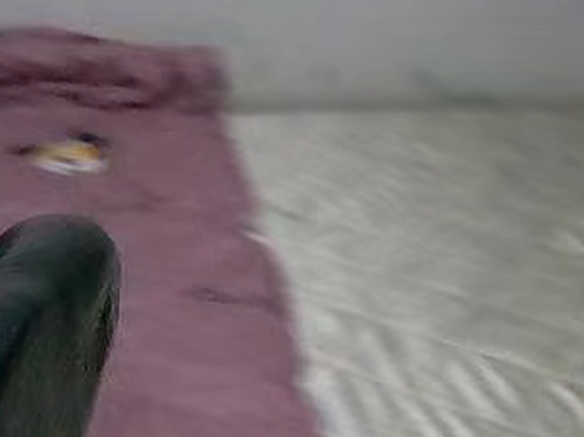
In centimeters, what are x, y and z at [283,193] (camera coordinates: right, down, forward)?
(-1.2, -3.6, 110.1)

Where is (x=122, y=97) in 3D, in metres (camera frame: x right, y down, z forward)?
(-0.264, -0.190, 1.251)

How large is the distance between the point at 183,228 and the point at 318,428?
350mm

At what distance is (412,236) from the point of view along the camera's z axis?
3.283ft

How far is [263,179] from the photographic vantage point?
1140 millimetres

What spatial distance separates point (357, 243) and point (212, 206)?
0.18 metres

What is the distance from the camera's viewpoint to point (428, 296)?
0.87 meters

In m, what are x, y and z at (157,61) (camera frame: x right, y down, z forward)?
(-0.211, -0.247, 1.260)

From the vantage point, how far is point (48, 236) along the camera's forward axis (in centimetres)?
9.3

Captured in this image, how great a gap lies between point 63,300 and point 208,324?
685 millimetres

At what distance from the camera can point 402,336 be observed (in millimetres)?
801

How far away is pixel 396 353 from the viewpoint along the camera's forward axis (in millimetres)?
773

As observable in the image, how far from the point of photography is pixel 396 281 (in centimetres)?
89.8

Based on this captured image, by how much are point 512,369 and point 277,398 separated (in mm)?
245

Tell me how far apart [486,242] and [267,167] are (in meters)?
0.35

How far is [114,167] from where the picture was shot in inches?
42.10

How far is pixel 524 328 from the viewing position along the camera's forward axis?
2.694ft
